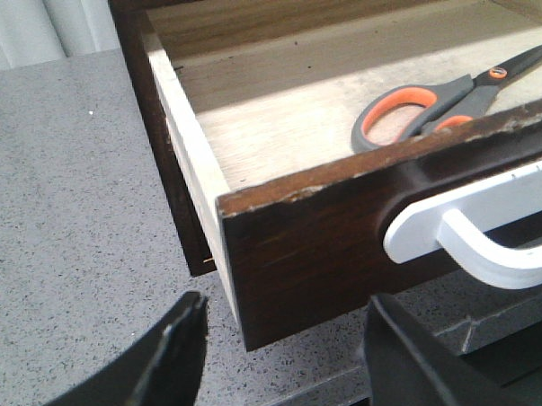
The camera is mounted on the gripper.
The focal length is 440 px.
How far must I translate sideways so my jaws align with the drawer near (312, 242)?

Right by 9 mm

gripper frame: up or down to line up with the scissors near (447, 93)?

Up

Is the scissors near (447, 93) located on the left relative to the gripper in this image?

No

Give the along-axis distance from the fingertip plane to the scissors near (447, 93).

192 mm

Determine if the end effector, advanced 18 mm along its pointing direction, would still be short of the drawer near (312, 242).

Yes

